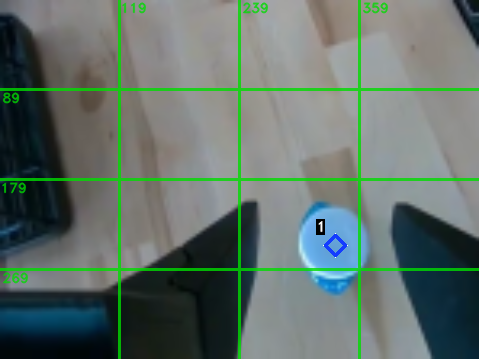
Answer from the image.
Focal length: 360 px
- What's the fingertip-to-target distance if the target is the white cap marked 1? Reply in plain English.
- Distance from the fingertips to the white cap marked 1: 9 millimeters.
